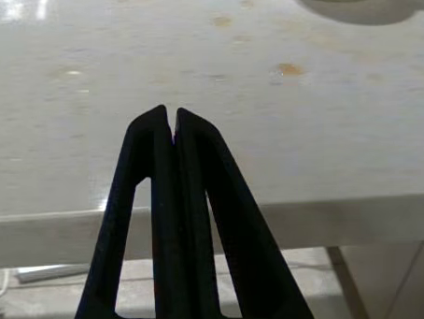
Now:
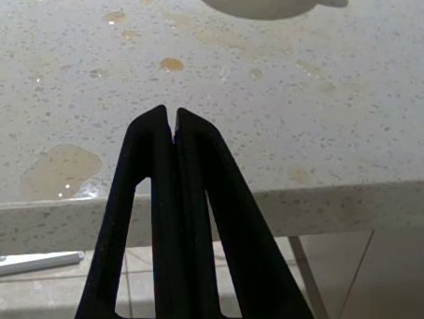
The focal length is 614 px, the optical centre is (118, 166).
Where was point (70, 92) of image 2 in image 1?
[194, 96]
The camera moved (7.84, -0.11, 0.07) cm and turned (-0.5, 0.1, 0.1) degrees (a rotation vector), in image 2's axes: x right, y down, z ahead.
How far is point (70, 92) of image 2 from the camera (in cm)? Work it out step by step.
Match in image 1: (194, 96)
Lens distortion: small
Without the rotation = (194, 96) rotated by (0.5, -0.1, -0.1) degrees = (193, 90)
Shift in x = 193 - 70 = 123 px
Pixels from centre = 193 - 118 = 75 px
Depth = (focal length · move right - pixels from centre · move ahead) / shift = (614 · 7.84 - 75 · 0.07) / 123 = (4813.76 - 5.25) / 123 = 4808.51 / 123 = 39.1 cm
